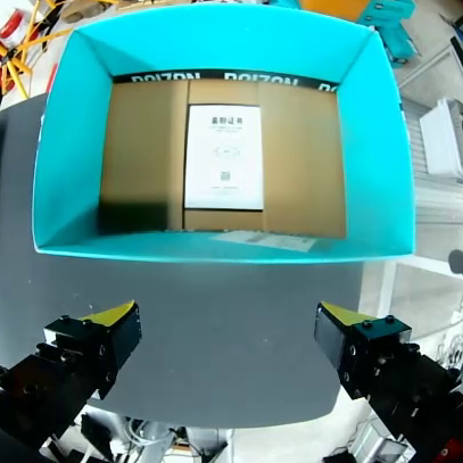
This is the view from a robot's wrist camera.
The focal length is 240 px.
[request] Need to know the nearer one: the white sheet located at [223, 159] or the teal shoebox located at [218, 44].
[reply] The teal shoebox
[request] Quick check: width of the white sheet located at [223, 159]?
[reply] 4.4 inches
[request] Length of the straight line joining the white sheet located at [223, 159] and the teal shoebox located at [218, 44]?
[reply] 6.7 inches
